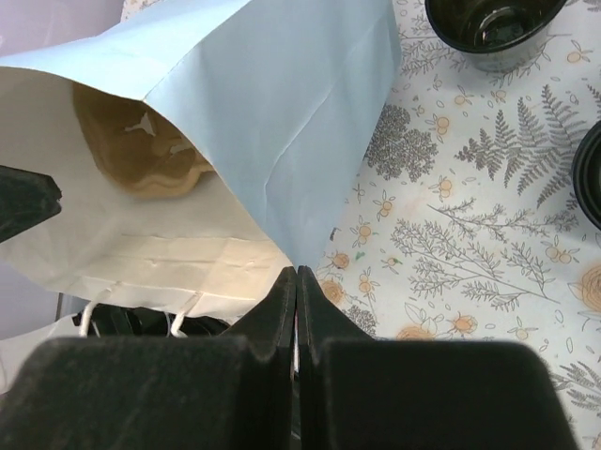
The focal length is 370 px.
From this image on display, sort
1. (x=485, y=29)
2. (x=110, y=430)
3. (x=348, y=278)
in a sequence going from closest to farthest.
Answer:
1. (x=110, y=430)
2. (x=485, y=29)
3. (x=348, y=278)

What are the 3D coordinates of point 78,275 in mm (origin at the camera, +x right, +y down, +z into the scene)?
(-144, 30, 236)

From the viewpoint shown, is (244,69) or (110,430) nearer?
(110,430)

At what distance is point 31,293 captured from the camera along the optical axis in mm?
708

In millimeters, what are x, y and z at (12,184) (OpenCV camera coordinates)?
(-140, -22, 177)

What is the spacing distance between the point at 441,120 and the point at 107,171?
0.956ft

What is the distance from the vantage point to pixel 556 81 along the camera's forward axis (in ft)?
0.992

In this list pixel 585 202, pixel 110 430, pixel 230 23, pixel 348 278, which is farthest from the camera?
pixel 348 278

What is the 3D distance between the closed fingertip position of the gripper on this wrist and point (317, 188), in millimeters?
51

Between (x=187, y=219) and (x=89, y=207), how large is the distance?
0.201 ft

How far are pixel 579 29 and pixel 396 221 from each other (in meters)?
0.216

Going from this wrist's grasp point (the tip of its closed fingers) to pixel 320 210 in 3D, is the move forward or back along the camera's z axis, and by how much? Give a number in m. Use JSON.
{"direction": "forward", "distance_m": 0.035}

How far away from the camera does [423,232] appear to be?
1.200 ft

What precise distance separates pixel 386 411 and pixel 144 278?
0.223m

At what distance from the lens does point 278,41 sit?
153 millimetres

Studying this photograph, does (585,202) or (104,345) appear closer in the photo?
(104,345)

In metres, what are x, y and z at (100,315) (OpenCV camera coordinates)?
(-0.253, 0.109, 0.461)

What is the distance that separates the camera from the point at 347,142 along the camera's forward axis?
21.2 cm

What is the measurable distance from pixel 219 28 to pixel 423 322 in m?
0.333

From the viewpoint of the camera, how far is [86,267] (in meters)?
0.239

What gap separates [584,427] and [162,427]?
15.81 inches

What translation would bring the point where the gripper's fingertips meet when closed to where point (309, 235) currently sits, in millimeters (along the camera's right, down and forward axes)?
(5, -16, 24)

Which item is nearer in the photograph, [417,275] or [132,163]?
[132,163]

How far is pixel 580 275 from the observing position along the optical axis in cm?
30.1

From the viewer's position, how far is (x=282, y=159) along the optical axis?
155 millimetres

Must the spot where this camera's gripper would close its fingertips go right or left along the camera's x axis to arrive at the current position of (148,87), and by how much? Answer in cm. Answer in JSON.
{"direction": "left", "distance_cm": 4.0}

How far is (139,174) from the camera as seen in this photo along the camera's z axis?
0.237 metres
